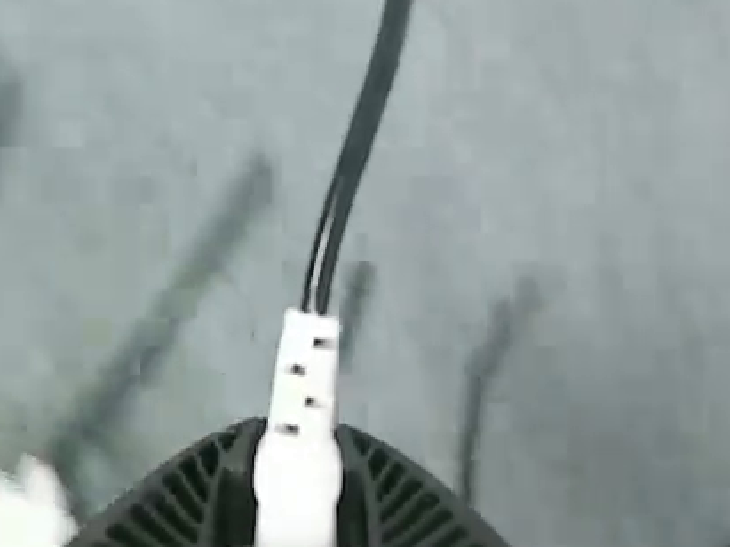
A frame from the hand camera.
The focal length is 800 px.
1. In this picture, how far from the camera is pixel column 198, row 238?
30.8cm
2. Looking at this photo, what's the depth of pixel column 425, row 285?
31.3cm
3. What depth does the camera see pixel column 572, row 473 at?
28.9cm
